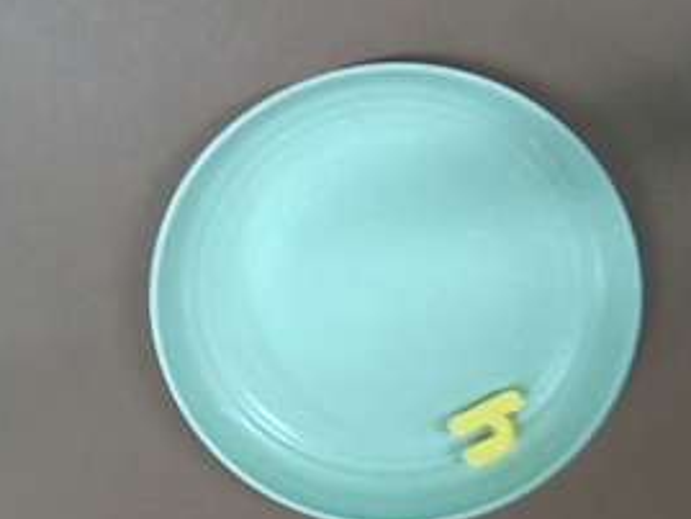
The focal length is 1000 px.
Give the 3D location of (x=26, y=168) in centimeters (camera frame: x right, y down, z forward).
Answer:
(-13.3, -3.8, 41.6)

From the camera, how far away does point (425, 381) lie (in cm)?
43.8

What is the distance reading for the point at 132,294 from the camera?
16.99 inches

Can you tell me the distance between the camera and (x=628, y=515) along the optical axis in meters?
0.46

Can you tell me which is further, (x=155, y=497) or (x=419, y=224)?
(x=155, y=497)

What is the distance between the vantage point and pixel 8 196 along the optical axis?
42.0 cm

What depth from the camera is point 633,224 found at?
42.3 centimetres

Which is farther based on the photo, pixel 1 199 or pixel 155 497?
pixel 155 497

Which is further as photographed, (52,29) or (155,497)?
(155,497)

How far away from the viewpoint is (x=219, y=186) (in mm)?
405

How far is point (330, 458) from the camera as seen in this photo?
1.456 feet

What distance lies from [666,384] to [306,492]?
16.6cm

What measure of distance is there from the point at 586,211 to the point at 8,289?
24.7 centimetres

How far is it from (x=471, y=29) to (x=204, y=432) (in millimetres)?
200

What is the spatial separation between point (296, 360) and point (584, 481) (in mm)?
143

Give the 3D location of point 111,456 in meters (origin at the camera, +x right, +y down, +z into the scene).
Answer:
(-0.105, 0.088, 0.453)

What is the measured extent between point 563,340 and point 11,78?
25.6 cm

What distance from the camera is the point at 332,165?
16.19 inches

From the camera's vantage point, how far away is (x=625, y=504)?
18.12 inches

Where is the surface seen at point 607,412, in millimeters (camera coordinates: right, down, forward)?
(109, 63, 415)

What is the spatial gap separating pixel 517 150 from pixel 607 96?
0.146 ft
